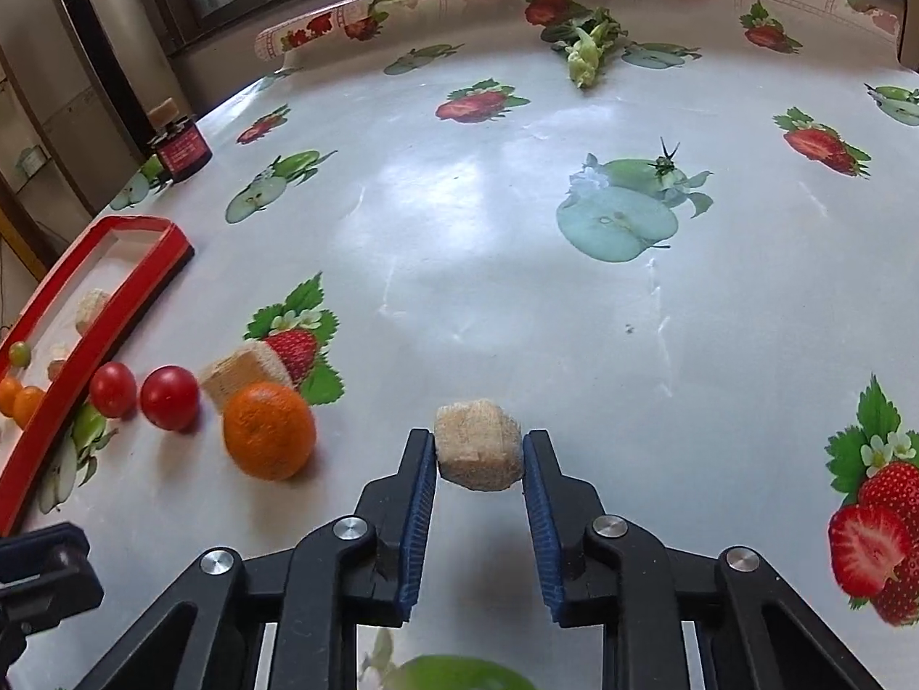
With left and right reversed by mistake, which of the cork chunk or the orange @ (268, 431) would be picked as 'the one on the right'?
the orange

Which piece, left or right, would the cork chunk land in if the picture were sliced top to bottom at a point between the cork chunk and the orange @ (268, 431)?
right

